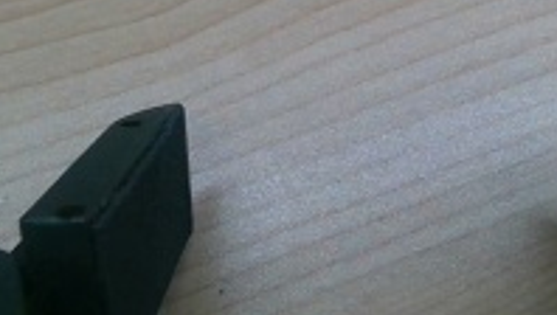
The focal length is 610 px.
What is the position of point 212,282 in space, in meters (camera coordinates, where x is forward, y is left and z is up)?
(0.108, 0.011, -0.021)

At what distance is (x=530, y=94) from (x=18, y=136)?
0.333 ft

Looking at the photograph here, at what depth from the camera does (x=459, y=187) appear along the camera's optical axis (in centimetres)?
11.2

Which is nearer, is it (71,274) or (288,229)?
(71,274)

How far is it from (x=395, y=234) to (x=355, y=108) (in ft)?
0.087

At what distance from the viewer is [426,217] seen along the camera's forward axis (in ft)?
0.363

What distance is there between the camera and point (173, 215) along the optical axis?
0.286 ft

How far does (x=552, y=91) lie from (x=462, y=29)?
23mm

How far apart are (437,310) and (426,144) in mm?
31

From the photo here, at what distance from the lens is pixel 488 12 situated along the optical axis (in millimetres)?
128

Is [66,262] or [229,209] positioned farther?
[229,209]

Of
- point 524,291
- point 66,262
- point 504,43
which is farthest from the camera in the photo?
point 504,43

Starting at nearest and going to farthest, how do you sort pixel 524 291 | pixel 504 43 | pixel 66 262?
1. pixel 66 262
2. pixel 524 291
3. pixel 504 43

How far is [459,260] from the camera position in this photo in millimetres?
107

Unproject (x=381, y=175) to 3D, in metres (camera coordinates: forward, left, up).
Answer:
(0.114, -0.019, -0.003)

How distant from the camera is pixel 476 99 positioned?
0.120 m

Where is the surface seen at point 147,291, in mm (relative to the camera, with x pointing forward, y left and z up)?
(78, 16, -16)

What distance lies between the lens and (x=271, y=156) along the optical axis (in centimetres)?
11.7

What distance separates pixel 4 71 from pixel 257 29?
0.053 m

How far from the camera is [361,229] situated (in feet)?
0.362

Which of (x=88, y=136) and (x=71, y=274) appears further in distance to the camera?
(x=88, y=136)

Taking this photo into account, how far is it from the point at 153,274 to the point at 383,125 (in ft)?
0.187

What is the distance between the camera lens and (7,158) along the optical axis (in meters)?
0.120
